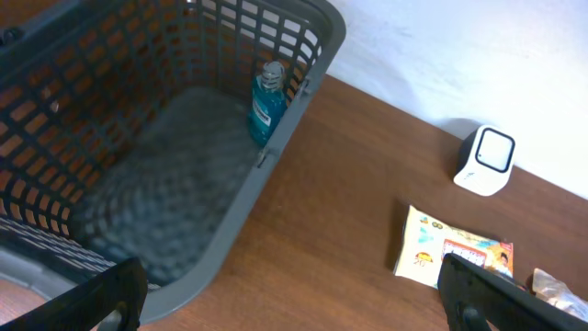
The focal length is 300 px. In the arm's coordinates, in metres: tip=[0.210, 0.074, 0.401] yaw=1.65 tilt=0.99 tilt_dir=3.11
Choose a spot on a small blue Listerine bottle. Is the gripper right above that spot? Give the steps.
Small blue Listerine bottle: at (268, 108)
Spot straight below the gripper: (243, 321)
Offset right in the image ≈ 0.005 m
Offset up in the image ≈ 0.294 m
Image right, in the arm's axes = (cos(yaw), sin(yaw)) = (cos(1.65), sin(1.65)) = (-0.079, 0.997)
Image up, in the arm's axes = (-sin(yaw), cos(yaw)) = (-0.997, -0.079)
Move = offset right * image right + offset up * image up = 0.005 * (-0.079, 0.997) + 0.294 * (-0.997, -0.079) = (-0.294, -0.018) m
Goal = tip + move = (0.210, 0.074) + (-0.294, -0.018) = (-0.084, 0.056) m
Distance to move = sqrt((-0.294)^2 + (-0.018)^2) = 0.295 m
Lined up (within 0.02 m)? 0.295 >= 0.02, so no
